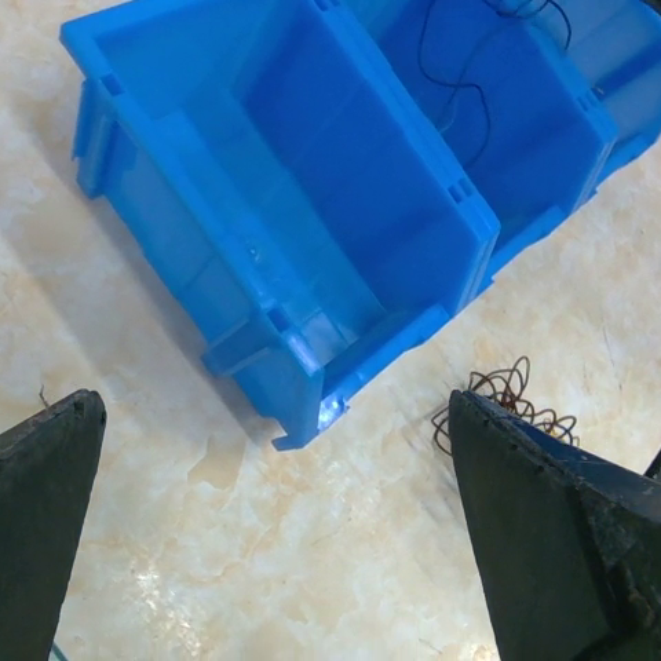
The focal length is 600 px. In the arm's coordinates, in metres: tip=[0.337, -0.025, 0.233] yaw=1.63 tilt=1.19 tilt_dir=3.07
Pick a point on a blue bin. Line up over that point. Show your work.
Blue bin: pixel (270, 164)
Spot straight below the gripper: (160, 469)
Gap right in the picture ≈ 0.066 m
Gap up in the picture ≈ 0.217 m
Picture right, in the arm's axes = (cos(yaw), sin(yaw)) = (cos(1.63), sin(1.63)) = (-0.059, 0.998)
Picture up, in the arm's axes = (-sin(yaw), cos(yaw)) = (-0.998, -0.059)
Move = gap right × picture right + gap up × picture up = 0.066 × (-0.059, 0.998) + 0.217 × (-0.998, -0.059) = (-0.220, 0.053) m
New position = tip + move = (0.337, -0.025) + (-0.220, 0.053) = (0.117, 0.028) m
Distance to move = √((-0.220)² + 0.053²) = 0.226 m
Already lined up (within 0.02 m)? 0.226 ≥ 0.02, so no
